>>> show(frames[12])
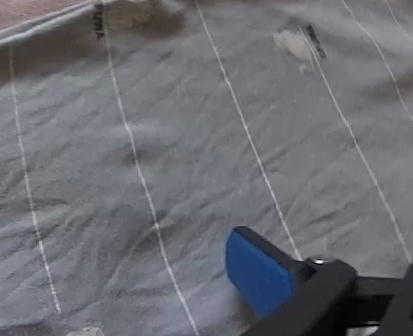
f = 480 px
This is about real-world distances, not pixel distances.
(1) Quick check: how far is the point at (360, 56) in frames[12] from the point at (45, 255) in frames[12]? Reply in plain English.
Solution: Measured in 3D, the distance from the point at (360, 56) in frames[12] to the point at (45, 255) in frames[12] is 7.2 inches.
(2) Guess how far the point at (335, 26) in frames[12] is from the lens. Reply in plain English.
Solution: The point at (335, 26) in frames[12] is at a depth of 9.5 inches.
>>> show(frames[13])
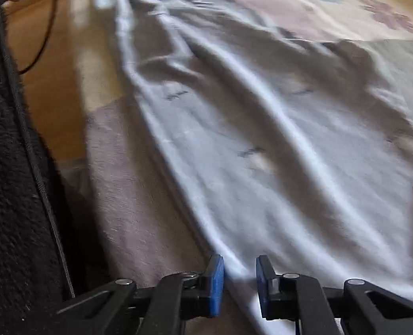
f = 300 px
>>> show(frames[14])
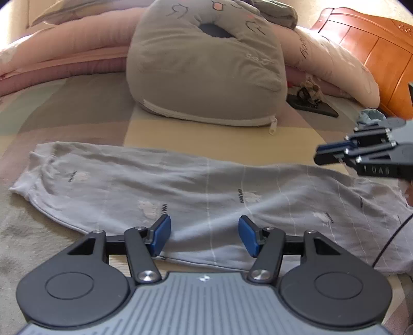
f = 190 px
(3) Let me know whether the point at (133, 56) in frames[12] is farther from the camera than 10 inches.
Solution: nope
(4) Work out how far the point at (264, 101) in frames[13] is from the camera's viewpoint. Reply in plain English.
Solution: Measured from the camera, the point at (264, 101) in frames[13] is 9.6 inches away.
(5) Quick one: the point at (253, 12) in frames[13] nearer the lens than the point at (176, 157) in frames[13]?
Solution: nope
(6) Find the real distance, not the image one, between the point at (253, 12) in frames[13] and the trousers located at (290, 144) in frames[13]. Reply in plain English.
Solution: The distance from the point at (253, 12) in frames[13] to the trousers located at (290, 144) in frames[13] is 8.2 inches.
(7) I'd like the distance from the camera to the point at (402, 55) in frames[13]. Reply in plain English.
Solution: The camera sees the point at (402, 55) in frames[13] at a depth of 11.9 inches.
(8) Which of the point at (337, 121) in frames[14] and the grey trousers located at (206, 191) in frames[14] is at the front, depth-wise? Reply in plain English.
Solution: Between the point at (337, 121) in frames[14] and the grey trousers located at (206, 191) in frames[14], the one closer to the camera is the grey trousers located at (206, 191) in frames[14].
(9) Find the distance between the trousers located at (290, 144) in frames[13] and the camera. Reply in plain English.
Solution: The trousers located at (290, 144) in frames[13] sits 8.7 inches from the camera.
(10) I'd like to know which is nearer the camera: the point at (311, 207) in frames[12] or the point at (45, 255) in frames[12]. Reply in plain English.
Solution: Of the two, the point at (311, 207) in frames[12] and the point at (45, 255) in frames[12], the one nearest the camera is the point at (45, 255) in frames[12].
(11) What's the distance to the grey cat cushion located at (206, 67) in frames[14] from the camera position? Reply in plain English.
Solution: Along the camera's viewing axis, the grey cat cushion located at (206, 67) in frames[14] is 10.5 inches out.
